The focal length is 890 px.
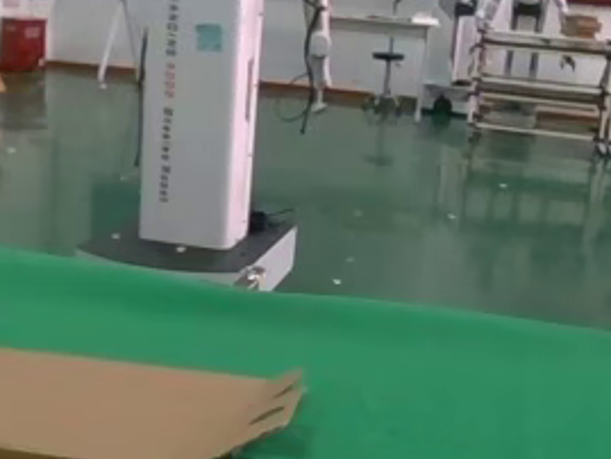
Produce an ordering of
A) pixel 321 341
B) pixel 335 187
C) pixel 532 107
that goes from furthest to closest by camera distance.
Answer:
pixel 532 107, pixel 335 187, pixel 321 341

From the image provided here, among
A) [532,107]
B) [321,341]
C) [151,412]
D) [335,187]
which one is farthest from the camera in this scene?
[532,107]

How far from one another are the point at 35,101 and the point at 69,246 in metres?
3.17

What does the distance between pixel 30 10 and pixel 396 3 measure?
2935 millimetres

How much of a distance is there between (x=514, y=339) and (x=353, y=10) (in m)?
6.16

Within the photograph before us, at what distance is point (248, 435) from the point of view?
481 mm

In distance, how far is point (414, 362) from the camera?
0.70 m

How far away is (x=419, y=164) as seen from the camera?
5.11 meters

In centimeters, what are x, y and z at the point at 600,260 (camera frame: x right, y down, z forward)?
(123.4, 12.9, 366.8)

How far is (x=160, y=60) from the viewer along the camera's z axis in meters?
2.54

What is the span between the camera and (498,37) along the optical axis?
5.88m

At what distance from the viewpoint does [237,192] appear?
265.0 centimetres

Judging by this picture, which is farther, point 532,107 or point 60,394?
point 532,107

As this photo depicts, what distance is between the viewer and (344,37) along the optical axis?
6.65 meters

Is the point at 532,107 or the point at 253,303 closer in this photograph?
the point at 253,303

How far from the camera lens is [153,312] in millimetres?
779

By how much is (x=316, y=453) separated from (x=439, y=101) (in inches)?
239.98

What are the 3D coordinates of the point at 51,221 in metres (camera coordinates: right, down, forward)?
(-1.079, -0.032, 3.835)

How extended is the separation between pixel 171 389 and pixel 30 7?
23.553ft

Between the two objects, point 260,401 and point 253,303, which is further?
point 253,303

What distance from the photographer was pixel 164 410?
586 millimetres

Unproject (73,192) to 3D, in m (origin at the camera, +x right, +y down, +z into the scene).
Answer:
(-1.099, -0.177, 4.291)

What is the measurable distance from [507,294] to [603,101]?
9.750ft
